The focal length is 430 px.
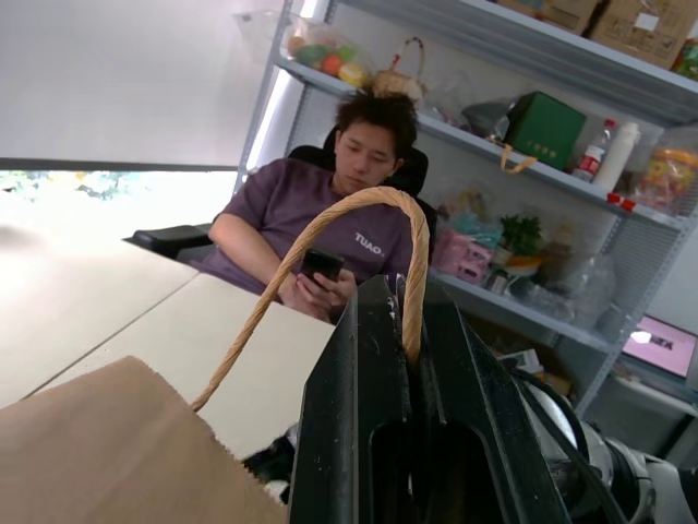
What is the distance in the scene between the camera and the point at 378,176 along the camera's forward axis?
106.5 centimetres

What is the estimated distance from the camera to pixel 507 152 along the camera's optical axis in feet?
4.532

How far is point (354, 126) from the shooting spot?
3.336ft

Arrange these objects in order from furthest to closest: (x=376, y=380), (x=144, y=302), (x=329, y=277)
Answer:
1. (x=329, y=277)
2. (x=144, y=302)
3. (x=376, y=380)

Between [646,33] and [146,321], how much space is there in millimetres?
1517

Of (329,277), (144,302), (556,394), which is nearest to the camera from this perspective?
(556,394)

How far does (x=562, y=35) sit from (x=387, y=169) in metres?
0.704

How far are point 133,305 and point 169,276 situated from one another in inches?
4.53

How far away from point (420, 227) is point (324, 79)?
1485 mm

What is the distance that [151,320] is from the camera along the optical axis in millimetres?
510

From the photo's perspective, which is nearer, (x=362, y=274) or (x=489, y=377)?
(x=489, y=377)

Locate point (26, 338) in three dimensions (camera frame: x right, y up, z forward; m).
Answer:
(-0.301, -0.071, 0.398)

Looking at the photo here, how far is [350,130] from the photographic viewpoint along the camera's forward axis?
1.019 m

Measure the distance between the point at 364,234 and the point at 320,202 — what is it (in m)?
0.131

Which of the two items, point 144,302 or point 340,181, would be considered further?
point 340,181

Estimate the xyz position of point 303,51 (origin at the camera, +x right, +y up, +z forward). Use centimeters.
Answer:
(-15.3, 71.1, 144.5)

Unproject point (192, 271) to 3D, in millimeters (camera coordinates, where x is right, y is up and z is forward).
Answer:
(-248, -12, 683)

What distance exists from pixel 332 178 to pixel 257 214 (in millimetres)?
204

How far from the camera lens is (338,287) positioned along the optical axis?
85.0cm

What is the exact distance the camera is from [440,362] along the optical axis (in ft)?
0.212

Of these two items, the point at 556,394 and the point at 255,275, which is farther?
the point at 255,275

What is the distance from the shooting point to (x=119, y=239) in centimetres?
67.7

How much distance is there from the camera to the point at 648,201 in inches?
56.76
